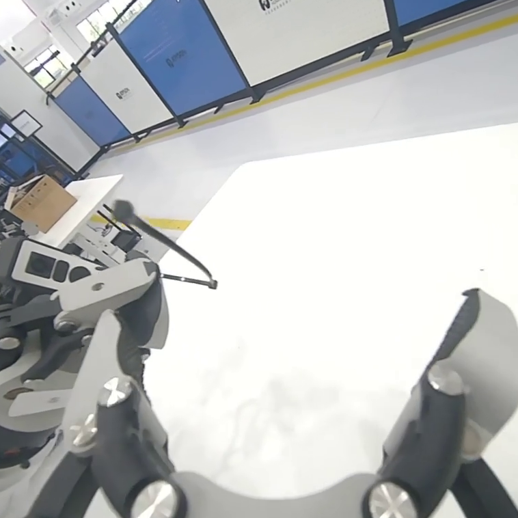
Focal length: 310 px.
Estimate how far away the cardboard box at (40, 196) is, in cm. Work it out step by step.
Physical size ≈ 22.4 cm
Endpoints: (21, 219), (55, 180)
Size in the image = √((55 − 21)² + (219 − 180)²) = 52 px
Distance = focal length × physical size ÷ size in the image = 310 × 22.4 ÷ 52 = 133.5 cm
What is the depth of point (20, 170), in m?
3.378
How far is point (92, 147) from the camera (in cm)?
433.2
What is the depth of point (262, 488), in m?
0.277
